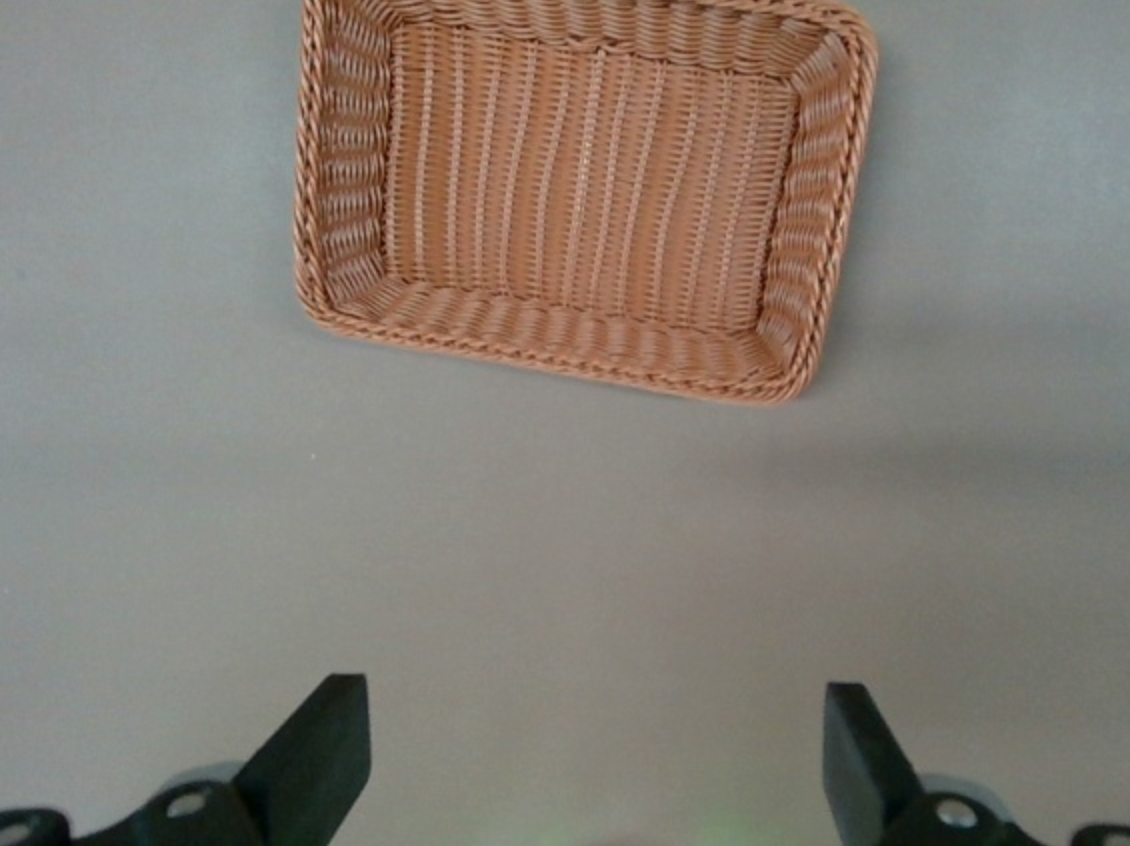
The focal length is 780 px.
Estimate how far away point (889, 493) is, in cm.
57.3
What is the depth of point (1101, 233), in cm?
52.6
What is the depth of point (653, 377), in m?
0.508
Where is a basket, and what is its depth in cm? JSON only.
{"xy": [581, 167], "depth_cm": 52.6}
